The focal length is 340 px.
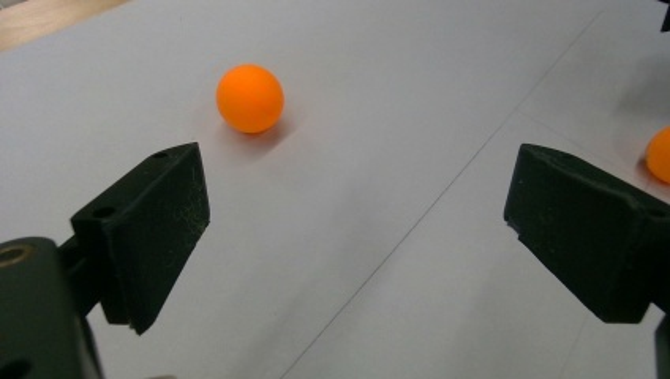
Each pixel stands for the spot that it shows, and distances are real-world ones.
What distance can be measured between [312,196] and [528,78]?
0.202m

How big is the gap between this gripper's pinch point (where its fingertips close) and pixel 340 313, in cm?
8.3

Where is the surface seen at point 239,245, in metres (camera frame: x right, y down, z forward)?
(-0.049, 0.029, 0.177)

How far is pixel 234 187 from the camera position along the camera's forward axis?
0.196 m

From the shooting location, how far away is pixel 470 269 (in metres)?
0.178

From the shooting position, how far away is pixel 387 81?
0.254 m

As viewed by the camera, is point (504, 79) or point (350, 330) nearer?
point (350, 330)

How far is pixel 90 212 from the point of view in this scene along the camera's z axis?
0.064 meters

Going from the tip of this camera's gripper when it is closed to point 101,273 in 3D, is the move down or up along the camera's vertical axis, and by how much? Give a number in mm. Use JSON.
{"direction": "down", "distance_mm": 21}

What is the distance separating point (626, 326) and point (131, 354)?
0.231 meters

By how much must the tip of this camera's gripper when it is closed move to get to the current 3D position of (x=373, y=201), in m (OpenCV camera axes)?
(0.017, 0.011, 0.089)

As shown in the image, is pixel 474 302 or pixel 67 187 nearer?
pixel 474 302

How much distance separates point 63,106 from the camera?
0.728 feet

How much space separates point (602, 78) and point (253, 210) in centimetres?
29.2

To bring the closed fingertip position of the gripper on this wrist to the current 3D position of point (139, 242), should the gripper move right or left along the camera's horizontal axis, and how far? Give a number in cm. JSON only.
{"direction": "left", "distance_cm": 4.3}

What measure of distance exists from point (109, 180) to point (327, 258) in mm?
131

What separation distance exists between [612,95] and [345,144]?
8.56 inches

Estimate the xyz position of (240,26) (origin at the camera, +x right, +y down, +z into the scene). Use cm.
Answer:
(-7.7, -13.5, 28.0)

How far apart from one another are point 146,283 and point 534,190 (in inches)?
3.61

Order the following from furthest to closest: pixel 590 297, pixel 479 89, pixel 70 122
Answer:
pixel 479 89 > pixel 70 122 > pixel 590 297

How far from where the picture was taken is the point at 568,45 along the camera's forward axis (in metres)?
0.297

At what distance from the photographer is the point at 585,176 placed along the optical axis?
7.3 cm

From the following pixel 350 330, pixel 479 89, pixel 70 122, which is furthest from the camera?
pixel 479 89

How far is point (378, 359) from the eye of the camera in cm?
15.2

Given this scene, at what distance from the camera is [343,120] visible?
229 mm

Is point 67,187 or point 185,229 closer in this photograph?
point 185,229

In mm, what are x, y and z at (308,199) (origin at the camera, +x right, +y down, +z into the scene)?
(-15, 6, 194)
